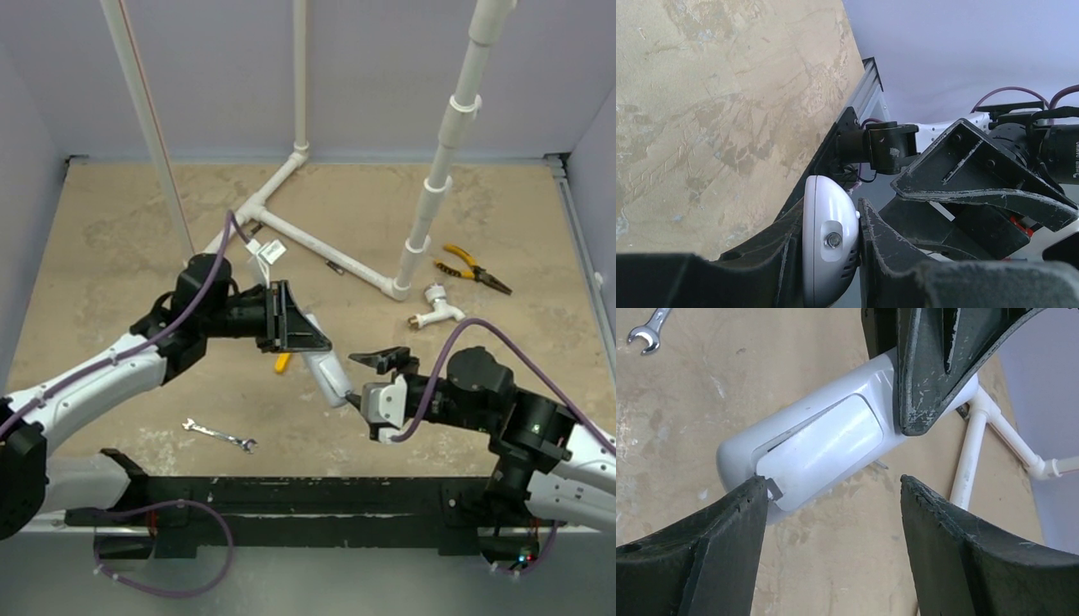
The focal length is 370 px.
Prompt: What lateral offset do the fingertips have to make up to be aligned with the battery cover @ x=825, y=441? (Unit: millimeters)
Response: 4 mm to the left, approximately.

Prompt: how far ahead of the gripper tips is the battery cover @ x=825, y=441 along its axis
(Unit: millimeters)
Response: About 23 mm, forward only.

